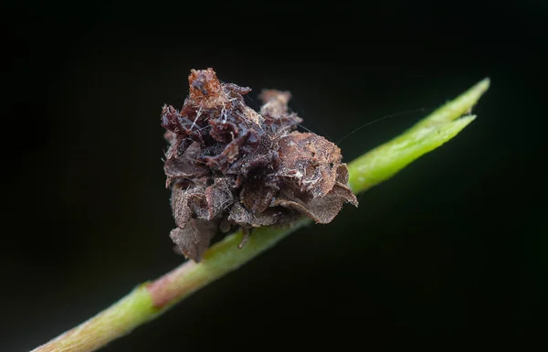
The width of the dried leaf case near <244, 164> is 1.0 cm.
